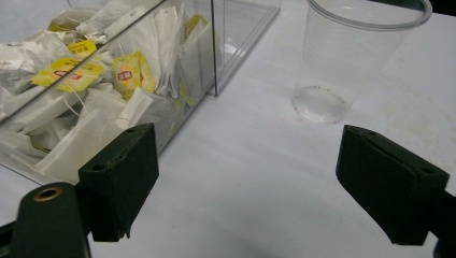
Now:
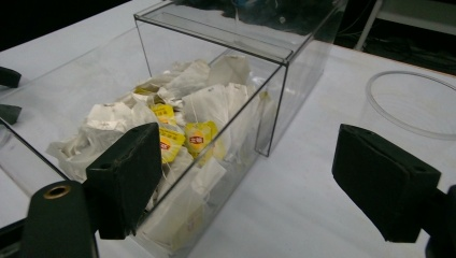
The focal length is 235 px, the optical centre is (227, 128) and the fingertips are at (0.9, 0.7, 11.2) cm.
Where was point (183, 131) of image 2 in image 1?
[110, 69]
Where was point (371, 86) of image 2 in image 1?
out of view
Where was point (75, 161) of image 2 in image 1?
out of view
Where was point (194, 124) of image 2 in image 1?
[120, 57]
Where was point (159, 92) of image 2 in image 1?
[78, 27]
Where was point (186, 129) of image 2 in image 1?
[113, 66]
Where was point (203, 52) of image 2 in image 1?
out of view
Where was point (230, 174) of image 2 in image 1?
[167, 110]
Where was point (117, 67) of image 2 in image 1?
[29, 6]
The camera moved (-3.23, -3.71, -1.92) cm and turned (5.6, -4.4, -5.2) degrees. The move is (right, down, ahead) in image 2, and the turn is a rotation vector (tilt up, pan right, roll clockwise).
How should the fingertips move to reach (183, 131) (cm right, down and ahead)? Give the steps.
Same point in image 1: (110, 69)
Lens distortion: small
Without the rotation = (110, 69) rotated by (-5.6, 4.4, 5.2) degrees = (138, 85)
Parallax in y = 85 − 131 = -46 px
Pixels from centre = 85 − 128 = -43 px
Depth = (focal length × move down − pixels from centre × move ahead) ÷ parallax = (235 × (-3.71) − (-43) × (-1.92)) ÷ (-46) = (-871.85 − 82.56) ÷ (-46) = -954.41 ÷ (-46) = 20.7 cm
Right of the camera = (x − centre x) × depth ÷ focal length = (183 − 227) × 20.7 ÷ 235 = -3.9 cm
Down from the camera = (y − centre y) × depth ÷ focal length = (131 − 128) × 20.7 ÷ 235 = 0.3 cm
From the fingertips = (right, down, depth) − fingertips = (-3.9, 0.3, 20.7) − (0.9, 0.7, 11.2) = (-4.8, -0.4, 9.5) cm
Would the fingertips close on that exact spot? no
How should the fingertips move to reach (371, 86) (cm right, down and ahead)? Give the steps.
Same point in image 1: out of view, so can't triangulate
Estimated depth ≈ 17.5 cm
Right of the camera = (x − centre x) × depth ÷ focal length = (371 − 227) × 17.5 ÷ 235 = 10.7 cm
Down from the camera = (y − centre y) × depth ÷ focal length = (86 − 128) × 17.5 ÷ 235 = -3.1 cm
From the fingertips = (right, down, depth) − fingertips = (10.7, -3.1, 17.5) − (0.9, 0.7, 11.2) = (9.8, -3.8, 6.3) cm
Would the fingertips close on that exact spot? no
